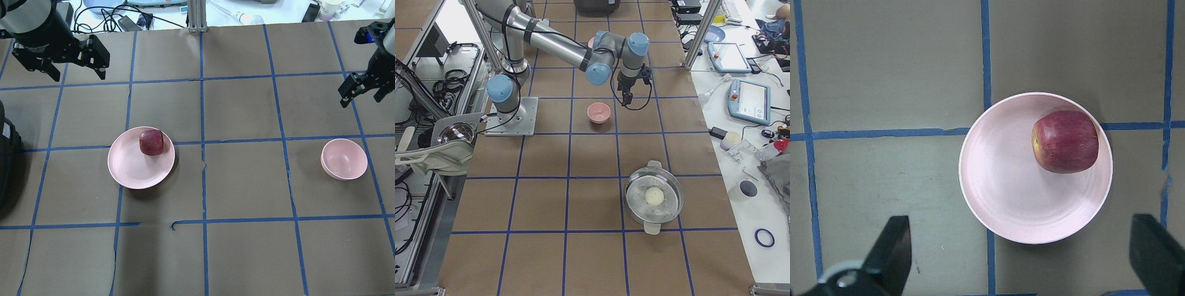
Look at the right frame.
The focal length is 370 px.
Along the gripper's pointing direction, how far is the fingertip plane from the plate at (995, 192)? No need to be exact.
0.32 m.
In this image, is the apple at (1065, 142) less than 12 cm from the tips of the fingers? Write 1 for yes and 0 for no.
0
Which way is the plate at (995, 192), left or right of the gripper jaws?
Left.
